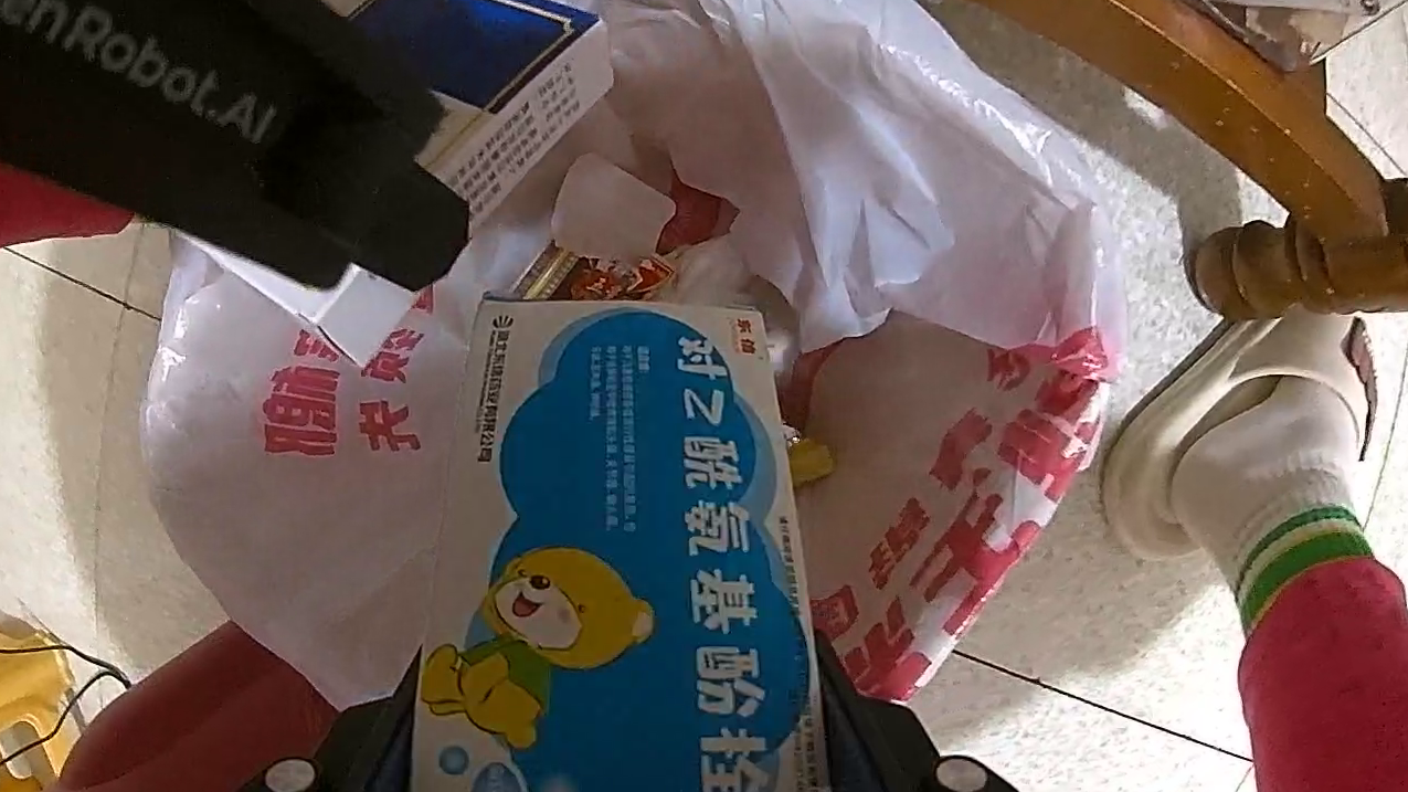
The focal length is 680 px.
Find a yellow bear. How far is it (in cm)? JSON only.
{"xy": [560, 609], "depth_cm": 10.0}
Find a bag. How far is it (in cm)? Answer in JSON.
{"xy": [921, 220], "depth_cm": 16.7}
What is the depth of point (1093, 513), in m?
0.33
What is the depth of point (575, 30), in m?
0.11
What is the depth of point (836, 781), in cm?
8.7
